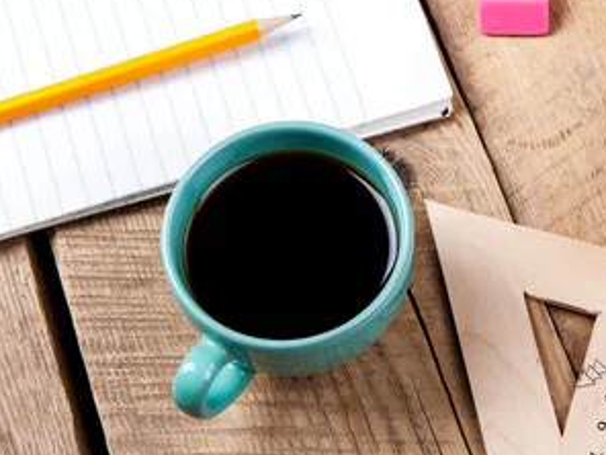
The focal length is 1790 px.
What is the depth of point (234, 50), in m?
0.60
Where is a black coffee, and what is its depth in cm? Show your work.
Location: (289, 246)
Opposite edges: (187, 271), (392, 222)
Span in pixels = √((392 − 187)² + (271 − 222)²) = 211 px
Physical span ≈ 6.4 cm
Depth = focal length × physical span / span in pixels = 1790 × 6.4 / 211 = 54.3 cm
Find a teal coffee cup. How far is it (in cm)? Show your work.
Location: (275, 355)
Opposite edges: (205, 417), (342, 132)
Span in pixels = √((342 − 205)² + (417 − 132)²) = 316 px
Physical span ≈ 9.2 cm
Depth = focal length × physical span / span in pixels = 1790 × 9.2 / 316 = 52.1 cm
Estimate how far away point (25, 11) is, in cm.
60.5
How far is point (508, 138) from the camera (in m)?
0.60
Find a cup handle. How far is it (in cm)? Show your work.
Location: (209, 378)
Opposite edges: (179, 406), (240, 353)
Span in pixels = √((240 − 179)² + (406 − 353)²) = 81 px
Physical span ≈ 2.3 cm
Depth = focal length × physical span / span in pixels = 1790 × 2.3 / 81 = 50.8 cm
